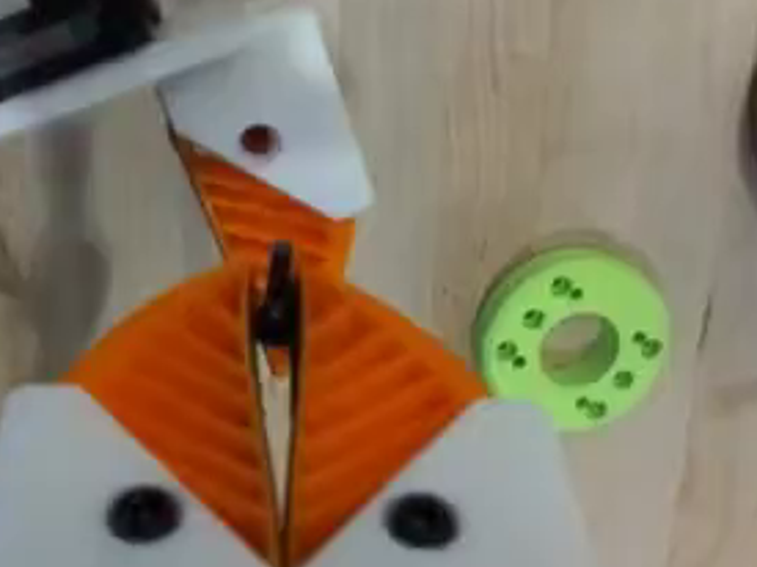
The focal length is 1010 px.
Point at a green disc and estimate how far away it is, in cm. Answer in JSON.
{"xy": [571, 339], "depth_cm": 47.7}
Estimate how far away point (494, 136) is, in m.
0.44
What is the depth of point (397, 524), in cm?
14.2
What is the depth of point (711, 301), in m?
0.48
